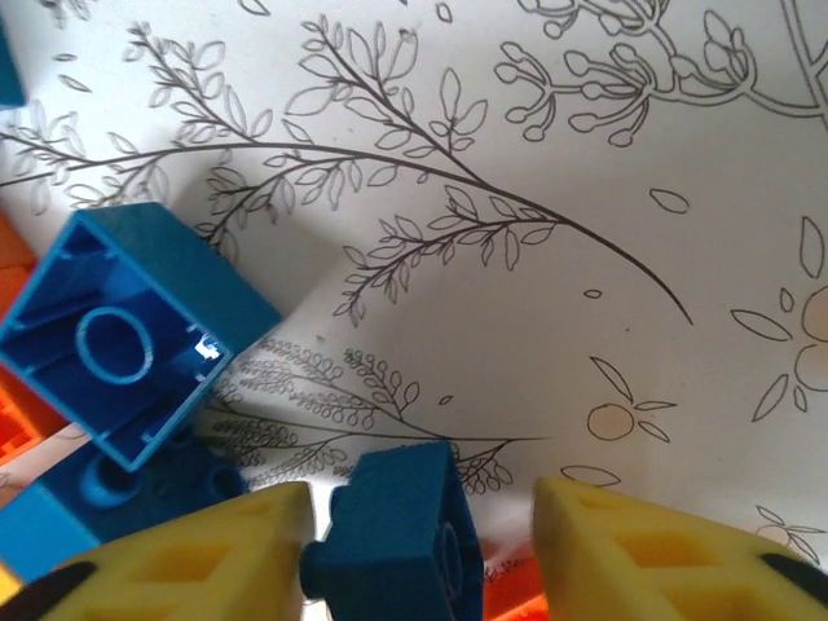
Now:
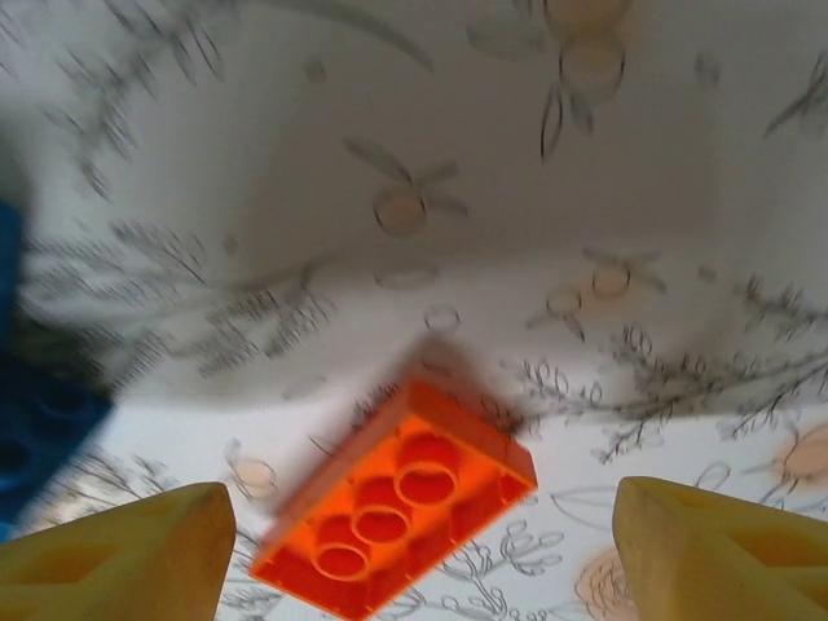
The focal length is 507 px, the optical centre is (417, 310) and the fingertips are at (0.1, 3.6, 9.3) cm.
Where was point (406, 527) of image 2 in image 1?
out of view
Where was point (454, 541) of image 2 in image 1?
out of view
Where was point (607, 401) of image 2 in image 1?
out of view
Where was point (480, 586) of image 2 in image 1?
out of view
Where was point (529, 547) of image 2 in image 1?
out of view
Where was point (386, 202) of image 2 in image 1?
[603, 411]
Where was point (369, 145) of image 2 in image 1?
[610, 368]
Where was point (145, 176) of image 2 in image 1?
[401, 321]
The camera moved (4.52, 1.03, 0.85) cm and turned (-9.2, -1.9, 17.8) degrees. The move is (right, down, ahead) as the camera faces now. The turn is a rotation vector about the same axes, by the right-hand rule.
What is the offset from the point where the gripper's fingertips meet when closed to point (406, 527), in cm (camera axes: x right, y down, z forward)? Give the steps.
In image 1: out of view, so can't triangulate
Estimated depth ≈ 11.0 cm
Right of the camera = (x − centre x) × depth / focal length = (406 − 417) × 11.0 / 507 = -0.2 cm
Down from the camera = (y − centre y) × depth / focal length = (527 − 310) × 11.0 / 507 = 4.7 cm
From the fingertips = (right, down, depth) − fingertips = (-0.2, 4.7, 11.0) − (0.1, 3.6, 9.3) = (-0.3, 1.1, 1.7) cm
Between the fingers? maybe
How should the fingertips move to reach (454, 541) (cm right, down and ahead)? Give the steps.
In image 1: out of view, so can't triangulate
Estimated depth ≈ 10.8 cm
Right of the camera = (x − centre x) × depth / focal length = (454 − 417) × 10.8 / 507 = 0.8 cm
Down from the camera = (y − centre y) × depth / focal length = (541 − 310) × 10.8 / 507 = 4.9 cm
From the fingertips = (right, down, depth) − fingertips = (0.8, 4.9, 10.8) − (0.1, 3.6, 9.3) = (0.7, 1.3, 1.5) cm
Between the fingers? no
